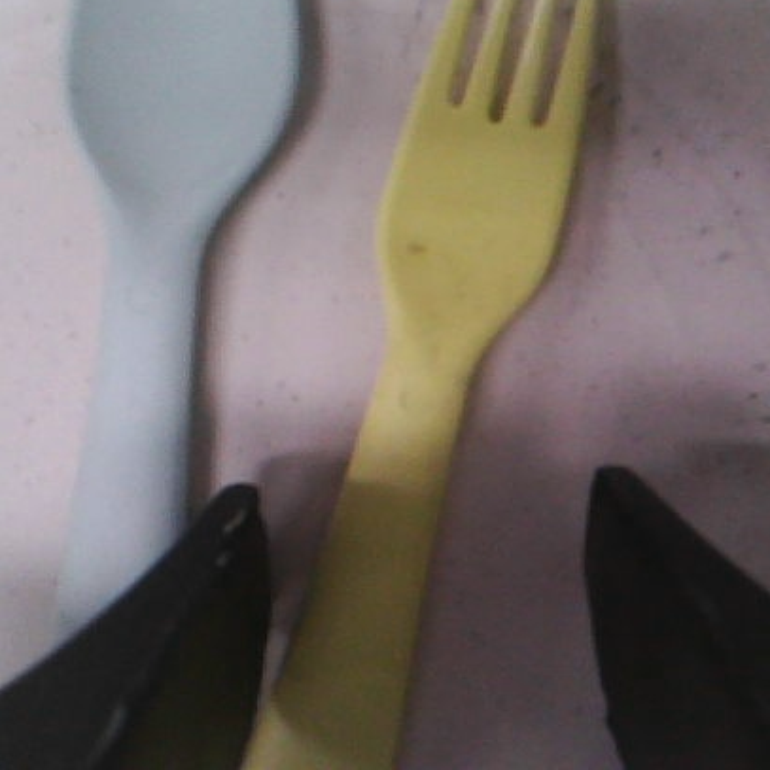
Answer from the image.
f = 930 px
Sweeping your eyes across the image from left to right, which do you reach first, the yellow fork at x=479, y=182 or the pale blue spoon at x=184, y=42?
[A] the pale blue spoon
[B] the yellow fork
[A]

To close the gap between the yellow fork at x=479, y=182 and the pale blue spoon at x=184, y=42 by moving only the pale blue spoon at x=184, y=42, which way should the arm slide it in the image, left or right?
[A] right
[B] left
[A]

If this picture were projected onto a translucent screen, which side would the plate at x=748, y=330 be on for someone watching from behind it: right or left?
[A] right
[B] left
[B]

